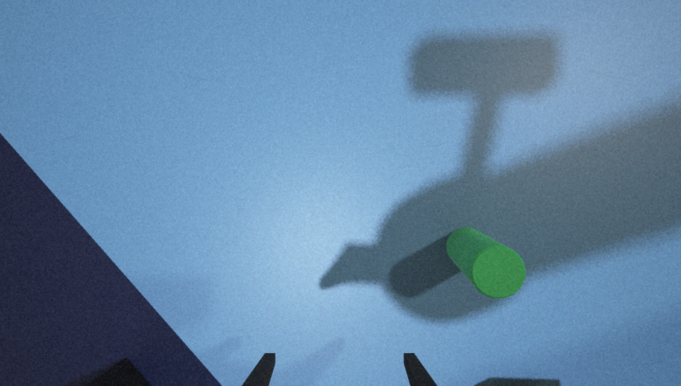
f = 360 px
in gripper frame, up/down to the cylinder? up by 45 millimeters
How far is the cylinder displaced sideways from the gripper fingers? right by 68 millimeters
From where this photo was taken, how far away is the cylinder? 163 millimeters
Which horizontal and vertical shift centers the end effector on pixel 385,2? right by 29 millimeters and up by 195 millimeters
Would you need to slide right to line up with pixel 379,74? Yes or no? yes
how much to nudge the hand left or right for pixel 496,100 right by 97 millimeters
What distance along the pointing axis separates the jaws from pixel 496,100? 61 millimeters
